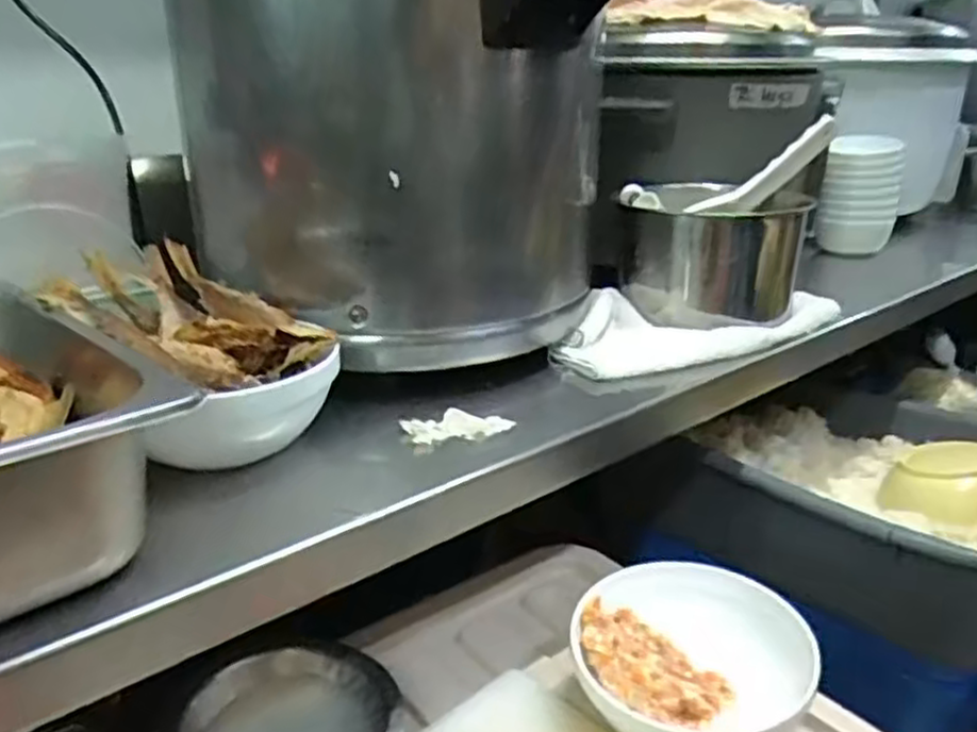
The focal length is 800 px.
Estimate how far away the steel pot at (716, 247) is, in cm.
81.8
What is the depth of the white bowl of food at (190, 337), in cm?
55.6
